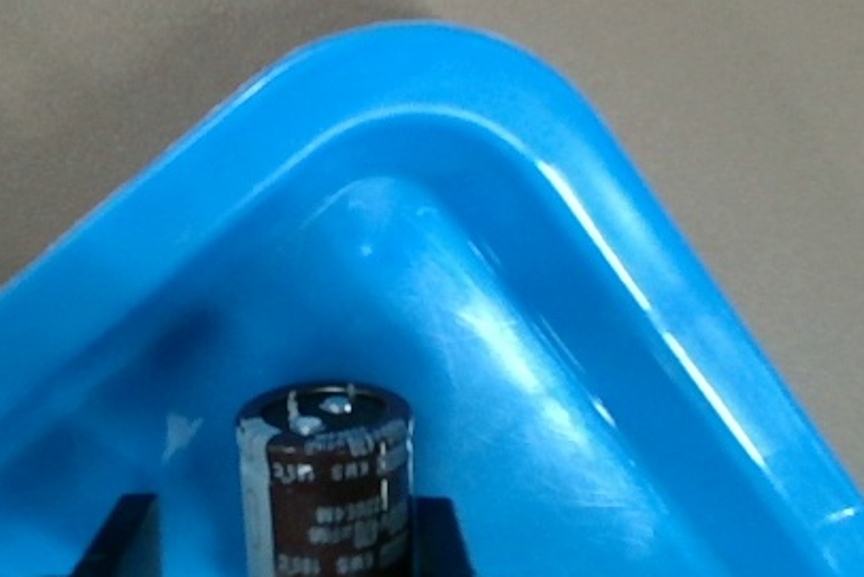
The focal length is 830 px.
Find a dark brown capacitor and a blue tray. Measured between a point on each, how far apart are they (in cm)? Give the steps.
Dark brown capacitor: pixel (330, 535), depth ≈ 12.9 cm
Blue tray: pixel (392, 99), depth ≈ 11.5 cm
Difference in the image plane ≈ 6.6 cm
Depth difference = 12.9 - 11.5 = 1.4 cm
Straight-line distance = √(difference in the image plane² + depth difference²) = √(6.6² + 1.4²) = 6.7 cm
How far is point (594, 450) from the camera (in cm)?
16.0
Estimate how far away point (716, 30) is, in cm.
15.2
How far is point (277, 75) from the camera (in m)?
0.113
